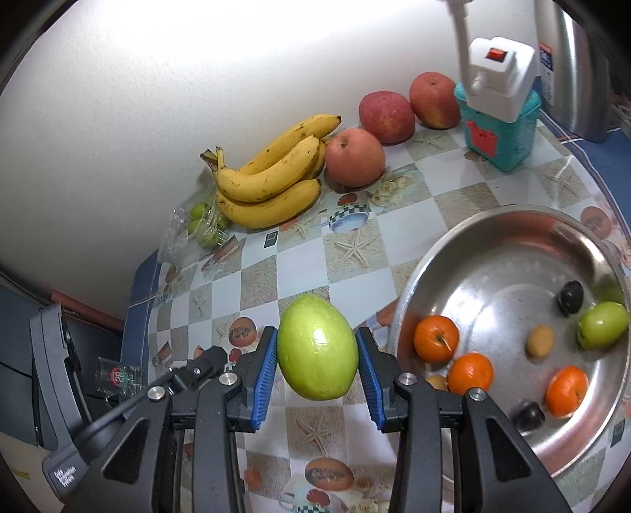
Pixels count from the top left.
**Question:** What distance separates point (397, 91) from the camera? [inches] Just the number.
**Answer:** 10.7

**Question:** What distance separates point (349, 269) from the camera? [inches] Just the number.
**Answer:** 9.5

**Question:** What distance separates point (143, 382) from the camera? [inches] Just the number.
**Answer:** 15.6

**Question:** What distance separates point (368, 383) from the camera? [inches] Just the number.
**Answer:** 3.3

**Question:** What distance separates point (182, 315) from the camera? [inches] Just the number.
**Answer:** 14.8

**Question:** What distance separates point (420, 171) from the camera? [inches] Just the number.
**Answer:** 9.4

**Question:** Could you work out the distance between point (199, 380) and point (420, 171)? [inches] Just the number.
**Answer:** 11.5

